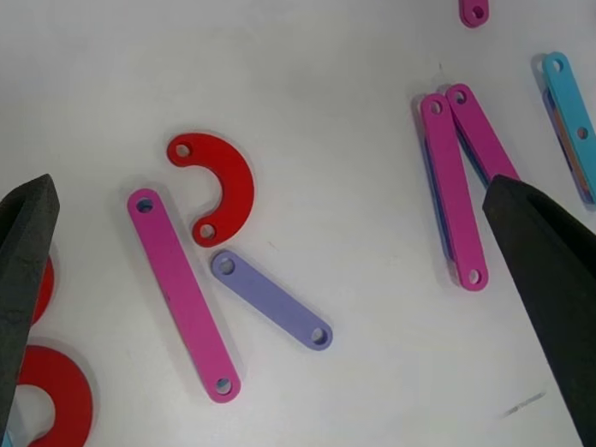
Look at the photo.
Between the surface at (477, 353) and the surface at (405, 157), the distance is 136 mm.
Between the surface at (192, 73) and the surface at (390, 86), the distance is 132 mm.
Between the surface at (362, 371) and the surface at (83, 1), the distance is 283 mm.
